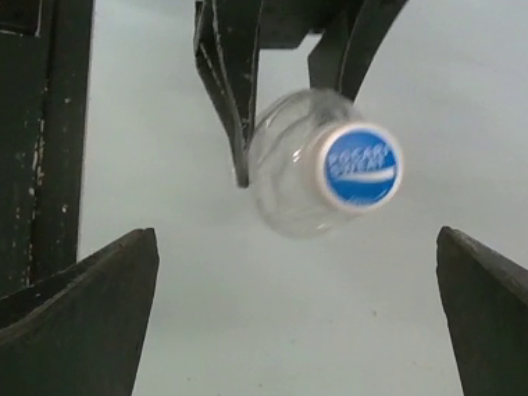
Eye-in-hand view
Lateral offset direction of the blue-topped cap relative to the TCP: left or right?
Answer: Confirmed: right.
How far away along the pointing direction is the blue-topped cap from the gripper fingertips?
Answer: Roughly 3.3 centimeters ahead of the tips.
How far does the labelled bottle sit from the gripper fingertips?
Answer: Approximately 3.2 centimeters.
